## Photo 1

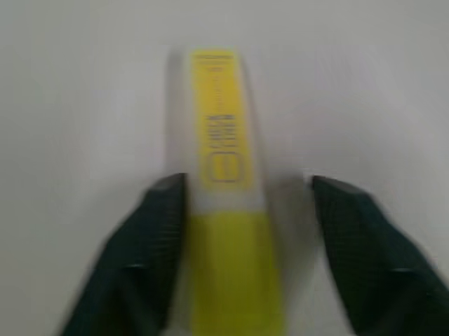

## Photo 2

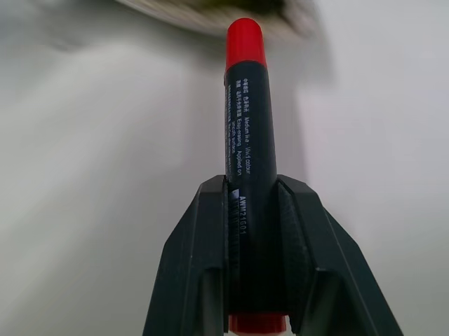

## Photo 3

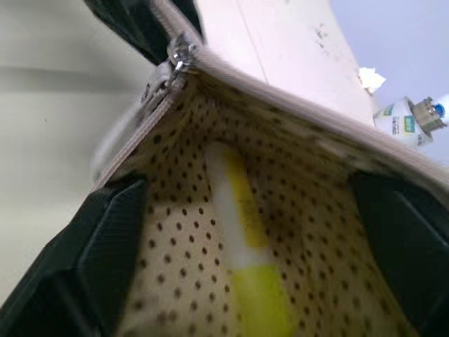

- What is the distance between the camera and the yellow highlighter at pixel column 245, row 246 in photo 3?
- ~13.0cm
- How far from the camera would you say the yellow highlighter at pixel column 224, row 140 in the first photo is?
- ~10.1cm
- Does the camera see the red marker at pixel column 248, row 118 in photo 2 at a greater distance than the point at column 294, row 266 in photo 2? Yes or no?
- yes
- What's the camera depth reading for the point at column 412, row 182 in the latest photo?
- ~6.9cm
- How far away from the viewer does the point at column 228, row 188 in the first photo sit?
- ~9.5cm
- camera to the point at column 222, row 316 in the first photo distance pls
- ~7.6cm
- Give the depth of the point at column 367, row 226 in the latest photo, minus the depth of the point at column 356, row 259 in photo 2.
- 2.1cm
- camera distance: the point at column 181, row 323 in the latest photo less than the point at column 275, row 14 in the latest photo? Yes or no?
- yes
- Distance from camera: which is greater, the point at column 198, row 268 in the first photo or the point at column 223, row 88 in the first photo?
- the point at column 223, row 88 in the first photo
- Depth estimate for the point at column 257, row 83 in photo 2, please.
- ~10.1cm
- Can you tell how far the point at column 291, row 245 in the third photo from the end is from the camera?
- ~9.3cm
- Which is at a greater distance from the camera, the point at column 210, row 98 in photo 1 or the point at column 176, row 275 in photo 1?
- the point at column 210, row 98 in photo 1
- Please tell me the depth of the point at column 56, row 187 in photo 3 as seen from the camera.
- ~12.5cm
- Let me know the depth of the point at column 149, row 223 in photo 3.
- ~10.3cm
